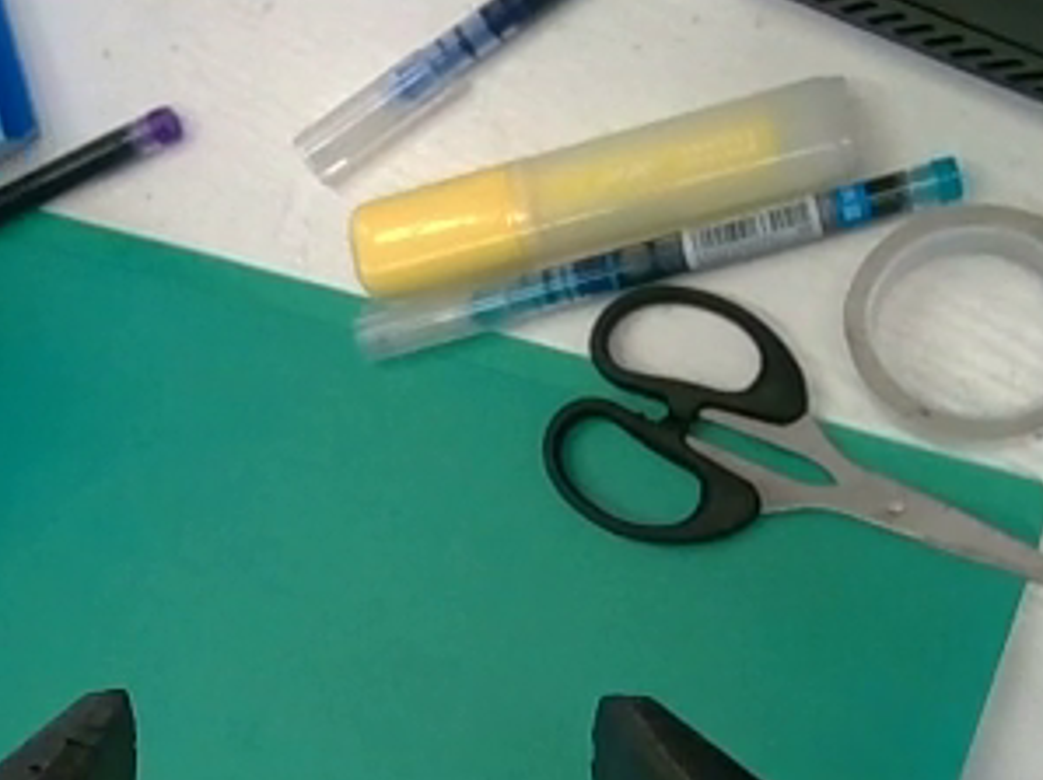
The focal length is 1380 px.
Q1. What's the minimum gripper opening that fits around the yellow highlighter? Measure in meters.
A1. ~0.024 m

Q2. How long do you think the yellow highlighter is? Measure in meters.
A2. ~0.116 m

Q3. Which of these two is further from the camera: the yellow highlighter, the tape roll?
A3. the yellow highlighter

Q4. how far away is the green folder from the camera in this shot
Measure in meters.
A4. ~0.368 m

